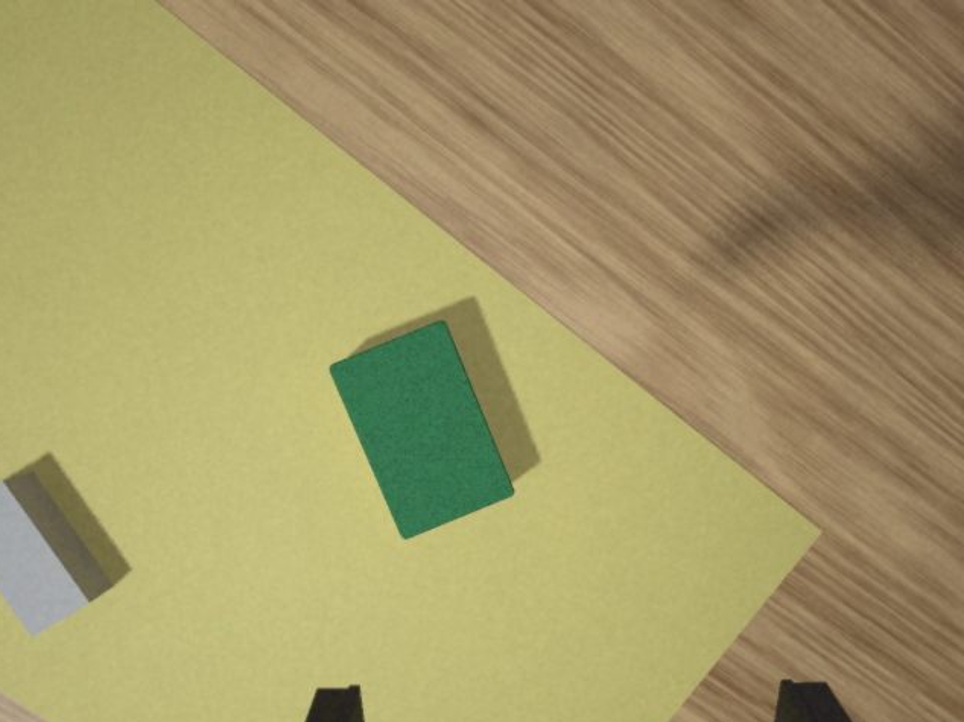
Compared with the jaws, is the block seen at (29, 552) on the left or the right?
Left.
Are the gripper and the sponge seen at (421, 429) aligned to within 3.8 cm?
No.
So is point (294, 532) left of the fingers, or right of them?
Left.
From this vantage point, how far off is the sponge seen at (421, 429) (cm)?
About 29.5 cm.
